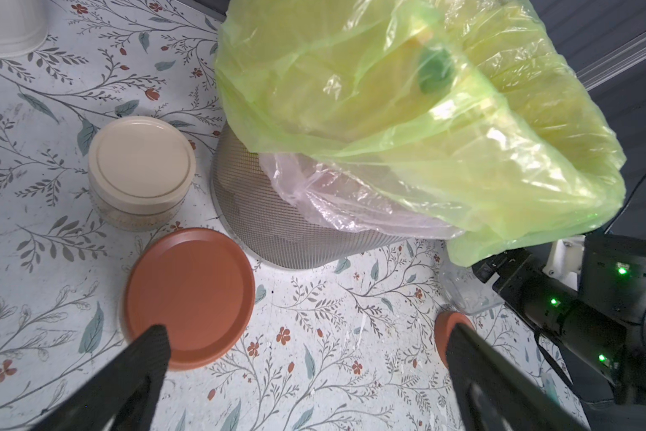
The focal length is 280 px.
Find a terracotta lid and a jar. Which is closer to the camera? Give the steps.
Terracotta lid: pixel (190, 291), depth ≈ 18.1 cm
Jar: pixel (139, 155), depth ≈ 23.5 cm
Depths: 18.1 < 23.5
Closer to the camera: terracotta lid
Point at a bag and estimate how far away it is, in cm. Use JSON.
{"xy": [389, 66], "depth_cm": 10.8}
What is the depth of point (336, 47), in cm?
11.0
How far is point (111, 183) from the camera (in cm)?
21.6
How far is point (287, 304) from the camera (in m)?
0.328
